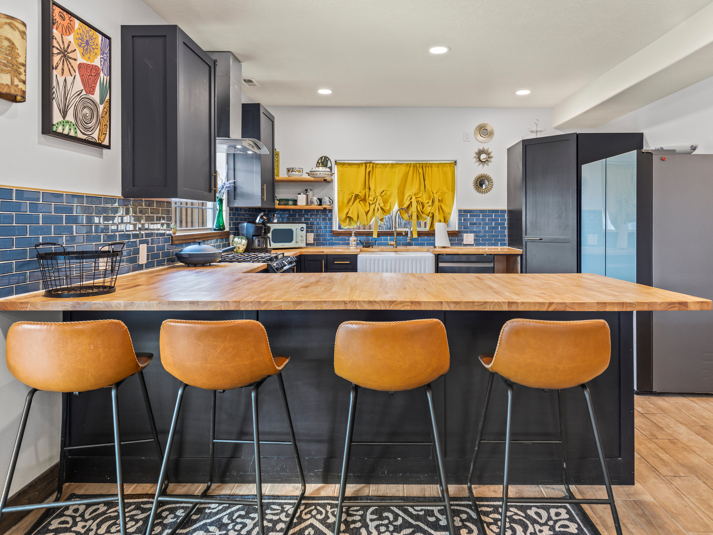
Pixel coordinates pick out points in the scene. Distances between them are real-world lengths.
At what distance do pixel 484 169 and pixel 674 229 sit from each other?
7.74ft

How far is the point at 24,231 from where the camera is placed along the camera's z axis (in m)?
1.92

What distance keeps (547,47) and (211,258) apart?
119 inches

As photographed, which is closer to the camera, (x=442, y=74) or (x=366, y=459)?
(x=366, y=459)

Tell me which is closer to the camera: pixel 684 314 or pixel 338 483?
pixel 338 483

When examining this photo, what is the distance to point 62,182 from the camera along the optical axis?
2.16 meters

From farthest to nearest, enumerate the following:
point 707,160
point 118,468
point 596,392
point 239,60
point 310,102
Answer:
point 310,102 > point 239,60 > point 707,160 > point 596,392 > point 118,468

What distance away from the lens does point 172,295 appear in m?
1.85

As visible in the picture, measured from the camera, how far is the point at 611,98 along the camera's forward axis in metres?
3.93

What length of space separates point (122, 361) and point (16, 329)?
1.23ft

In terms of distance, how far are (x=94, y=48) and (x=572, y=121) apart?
455 centimetres

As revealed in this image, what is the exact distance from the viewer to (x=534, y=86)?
4.33m

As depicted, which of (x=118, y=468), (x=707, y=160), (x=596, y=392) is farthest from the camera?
(x=707, y=160)

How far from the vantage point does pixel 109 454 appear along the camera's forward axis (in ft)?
6.93

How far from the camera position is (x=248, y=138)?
408 cm

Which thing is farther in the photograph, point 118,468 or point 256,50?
point 256,50

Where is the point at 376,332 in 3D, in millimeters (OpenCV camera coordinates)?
(70, 227, 1535)

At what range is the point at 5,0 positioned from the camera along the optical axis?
5.95 feet

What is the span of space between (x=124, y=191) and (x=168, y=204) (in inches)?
24.2

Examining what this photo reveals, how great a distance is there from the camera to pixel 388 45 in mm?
3403

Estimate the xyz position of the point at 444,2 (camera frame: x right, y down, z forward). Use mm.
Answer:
(555, -1660, 2760)

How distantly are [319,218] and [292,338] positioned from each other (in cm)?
350

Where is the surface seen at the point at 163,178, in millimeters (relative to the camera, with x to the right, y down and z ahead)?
(-1139, -527, 2636)
